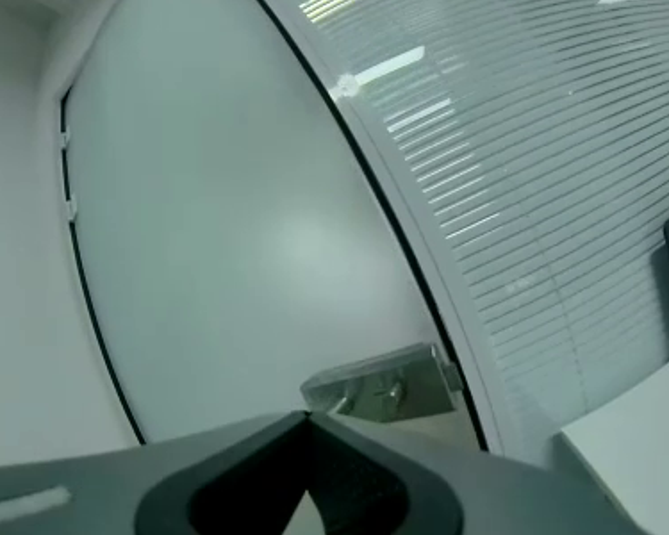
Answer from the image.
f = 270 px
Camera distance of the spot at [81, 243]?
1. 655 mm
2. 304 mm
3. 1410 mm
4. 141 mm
1

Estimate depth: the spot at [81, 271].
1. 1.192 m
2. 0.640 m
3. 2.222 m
2

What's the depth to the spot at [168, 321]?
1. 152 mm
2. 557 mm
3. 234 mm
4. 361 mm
2

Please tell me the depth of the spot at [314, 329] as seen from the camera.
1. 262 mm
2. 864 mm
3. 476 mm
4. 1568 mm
3

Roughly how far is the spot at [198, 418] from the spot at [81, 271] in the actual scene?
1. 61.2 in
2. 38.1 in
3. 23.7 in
3

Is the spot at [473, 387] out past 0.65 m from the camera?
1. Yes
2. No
2

